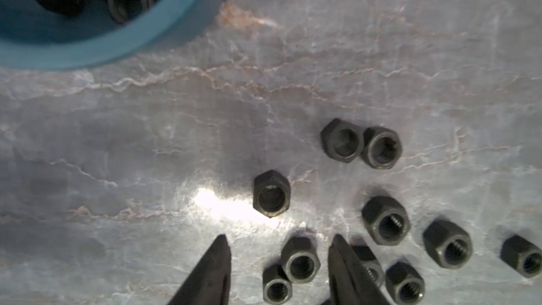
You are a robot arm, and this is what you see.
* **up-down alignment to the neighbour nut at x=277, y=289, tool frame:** 63 millimetres down
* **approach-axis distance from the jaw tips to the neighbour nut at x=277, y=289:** 21 millimetres
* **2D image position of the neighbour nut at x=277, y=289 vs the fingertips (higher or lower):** lower
